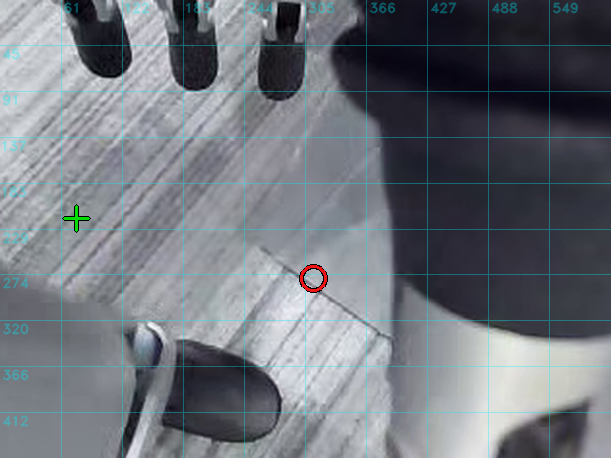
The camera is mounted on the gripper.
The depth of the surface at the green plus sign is 48.8 centimetres.
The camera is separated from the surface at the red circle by 49.0 centimetres.
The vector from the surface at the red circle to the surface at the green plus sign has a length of 20.7 centimetres.
